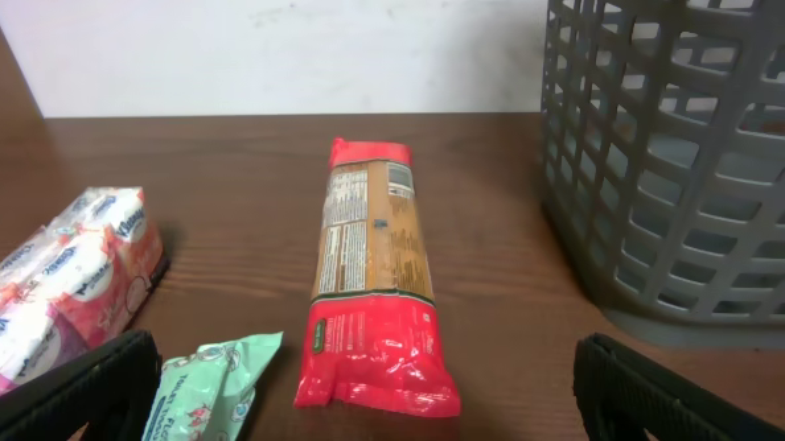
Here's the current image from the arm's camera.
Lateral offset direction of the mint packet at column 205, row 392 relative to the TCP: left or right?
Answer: left
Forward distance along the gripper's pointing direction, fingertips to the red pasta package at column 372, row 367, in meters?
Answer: 0.108
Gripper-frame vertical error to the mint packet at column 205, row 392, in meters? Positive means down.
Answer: 0.105
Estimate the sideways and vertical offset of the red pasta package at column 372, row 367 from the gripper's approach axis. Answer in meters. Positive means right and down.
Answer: 0.005, 0.120
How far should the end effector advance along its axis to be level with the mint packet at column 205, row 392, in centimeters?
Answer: 7.8
